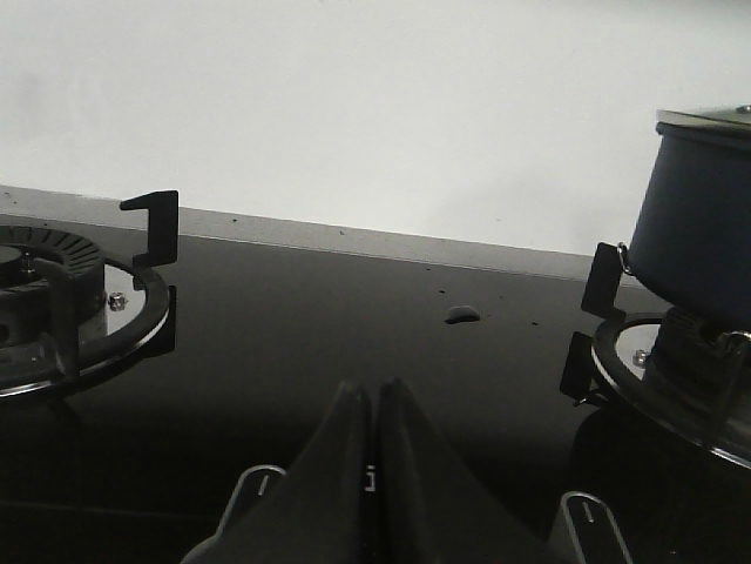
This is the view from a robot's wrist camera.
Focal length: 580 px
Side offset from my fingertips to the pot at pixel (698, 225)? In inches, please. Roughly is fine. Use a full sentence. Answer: In the left-right direction, the pot at pixel (698, 225) is displaced from the claw by 6 inches to the right.
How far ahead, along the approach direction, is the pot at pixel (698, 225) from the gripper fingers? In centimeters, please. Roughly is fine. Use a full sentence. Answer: The pot at pixel (698, 225) lies ahead of the gripper tips, along the gripper axis, by 17 centimeters.
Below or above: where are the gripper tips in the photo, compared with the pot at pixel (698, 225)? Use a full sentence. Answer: The gripper tips appear below the pot at pixel (698, 225) in the photo.
